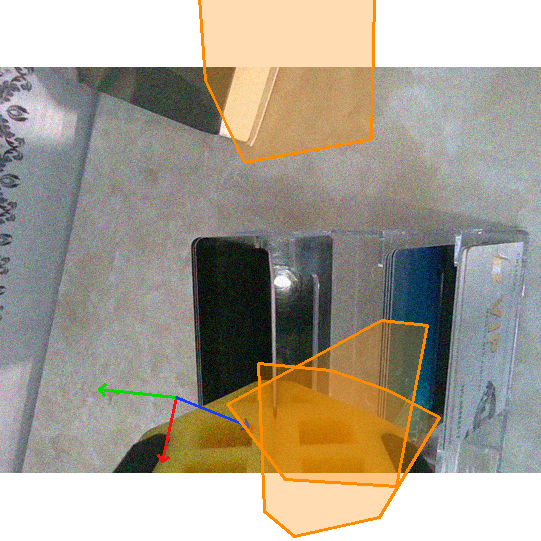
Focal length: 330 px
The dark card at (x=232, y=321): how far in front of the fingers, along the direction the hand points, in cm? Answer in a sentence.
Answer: The axial distance from the jaws to the dark card at (x=232, y=321) is 3.0 cm.
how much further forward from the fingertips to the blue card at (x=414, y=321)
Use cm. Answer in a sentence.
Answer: The remaining forward travel before the fingers are even with the blue card at (x=414, y=321) is 3.9 cm.
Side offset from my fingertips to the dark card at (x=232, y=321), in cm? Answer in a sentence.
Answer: The lateral offset of the dark card at (x=232, y=321) from the gripper fingertips is 1.4 cm to the left.
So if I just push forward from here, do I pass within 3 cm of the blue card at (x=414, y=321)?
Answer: No.
